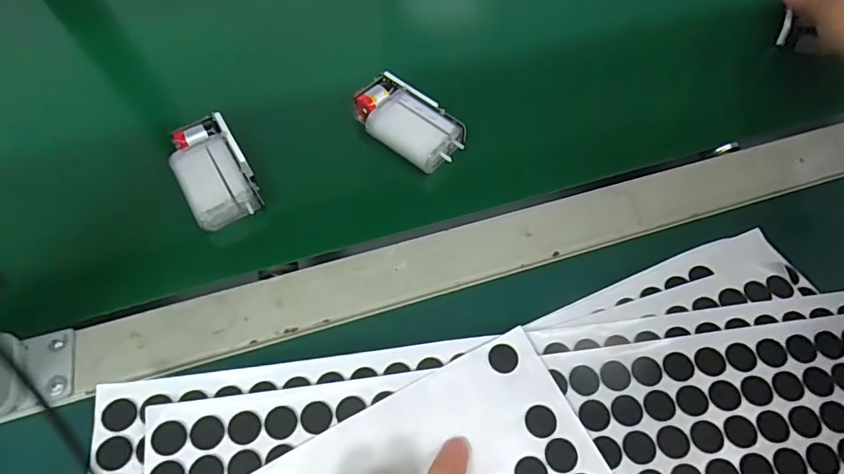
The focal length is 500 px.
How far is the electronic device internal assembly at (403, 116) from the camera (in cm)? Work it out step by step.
Edge pixels: (355, 94), (452, 162)
Real size ≈ 8.2 cm
Apparent size = √((452 - 355)² + (162 - 94)²) = 118 px
Distance from the camera = focal length × real size / apparent size = 500 × 8.2 / 118 = 34.7 cm
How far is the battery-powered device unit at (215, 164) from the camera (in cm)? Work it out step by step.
Edge pixels: (190, 124), (236, 220)
Real size ≈ 7.0 cm
Apparent size = √((236 - 190)² + (220 - 124)²) = 106 px
Distance from the camera = focal length × real size / apparent size = 500 × 7.0 / 106 = 33.0 cm
